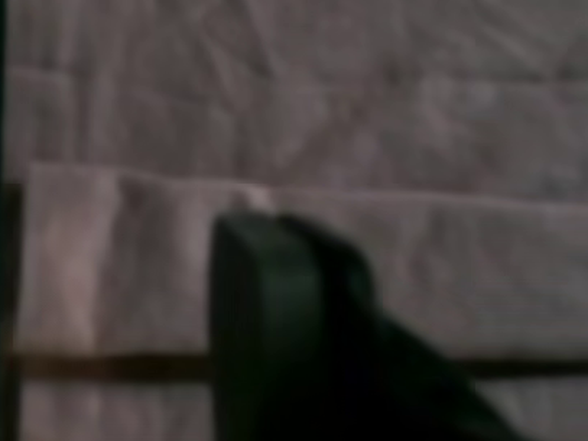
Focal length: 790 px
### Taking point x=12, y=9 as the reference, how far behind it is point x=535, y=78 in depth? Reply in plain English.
It's 3.8 cm deeper.

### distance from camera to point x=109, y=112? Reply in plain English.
About 19.8 cm from the camera.

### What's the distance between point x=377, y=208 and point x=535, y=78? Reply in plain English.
Somewhere around 5.8 cm.

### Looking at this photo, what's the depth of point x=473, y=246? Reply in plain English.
About 21.7 cm from the camera.

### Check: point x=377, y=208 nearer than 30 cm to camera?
yes

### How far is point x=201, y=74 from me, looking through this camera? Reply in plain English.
It's 20.7 cm away.

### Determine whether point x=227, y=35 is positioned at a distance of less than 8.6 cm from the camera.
no

